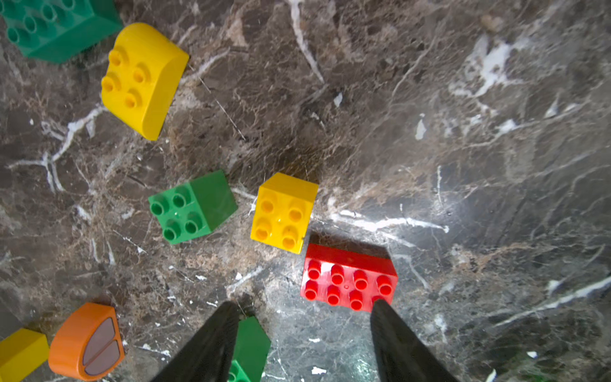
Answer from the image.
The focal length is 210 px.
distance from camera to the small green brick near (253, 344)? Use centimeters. Approx. 18cm
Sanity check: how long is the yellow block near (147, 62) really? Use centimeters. Approx. 6cm
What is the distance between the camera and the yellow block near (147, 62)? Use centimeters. Approx. 13cm
